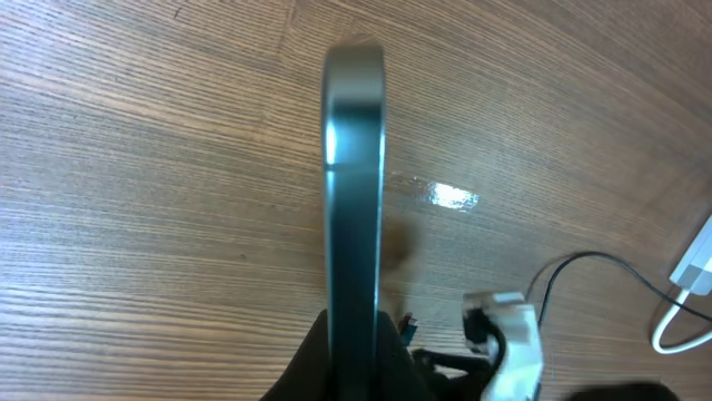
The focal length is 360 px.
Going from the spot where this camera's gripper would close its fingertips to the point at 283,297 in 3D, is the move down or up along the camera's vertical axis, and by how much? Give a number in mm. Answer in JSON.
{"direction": "down", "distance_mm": 43}

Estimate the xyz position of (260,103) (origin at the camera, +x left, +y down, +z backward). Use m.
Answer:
(0.061, -0.063, -0.231)

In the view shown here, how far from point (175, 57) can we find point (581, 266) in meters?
0.422

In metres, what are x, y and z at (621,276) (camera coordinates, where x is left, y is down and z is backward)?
(-0.310, 0.088, -0.418)

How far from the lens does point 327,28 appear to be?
0.746 ft

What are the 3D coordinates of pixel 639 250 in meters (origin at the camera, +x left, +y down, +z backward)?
(-0.325, 0.055, -0.410)

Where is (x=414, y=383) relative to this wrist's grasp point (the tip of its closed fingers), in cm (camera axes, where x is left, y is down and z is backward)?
(-1.1, -0.4, 3.6)

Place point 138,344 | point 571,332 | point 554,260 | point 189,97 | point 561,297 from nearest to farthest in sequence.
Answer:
point 189,97, point 138,344, point 554,260, point 561,297, point 571,332

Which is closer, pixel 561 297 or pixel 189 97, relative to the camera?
pixel 189 97

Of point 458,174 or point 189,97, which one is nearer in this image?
point 189,97

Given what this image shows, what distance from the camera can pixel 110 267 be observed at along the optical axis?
0.237 meters

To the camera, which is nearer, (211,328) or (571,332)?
(211,328)

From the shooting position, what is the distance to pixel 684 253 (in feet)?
1.450

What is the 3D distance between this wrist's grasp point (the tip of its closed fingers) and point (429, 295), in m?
0.255

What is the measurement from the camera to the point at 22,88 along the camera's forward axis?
0.191m

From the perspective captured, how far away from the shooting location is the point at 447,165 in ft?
0.952

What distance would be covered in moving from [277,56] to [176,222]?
0.417 ft

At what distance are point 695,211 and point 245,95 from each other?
0.511 m

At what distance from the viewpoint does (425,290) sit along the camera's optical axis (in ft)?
1.085

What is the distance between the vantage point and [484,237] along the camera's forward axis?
1.083ft

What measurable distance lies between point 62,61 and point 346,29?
0.161 metres

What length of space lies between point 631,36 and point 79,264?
1.490ft

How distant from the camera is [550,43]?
280 millimetres

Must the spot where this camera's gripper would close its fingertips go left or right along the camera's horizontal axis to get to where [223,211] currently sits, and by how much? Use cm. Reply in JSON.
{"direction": "left", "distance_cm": 9.1}

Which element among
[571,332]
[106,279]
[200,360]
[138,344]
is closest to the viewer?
[106,279]

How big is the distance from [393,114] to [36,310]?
272mm

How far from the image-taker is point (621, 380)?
50.8cm
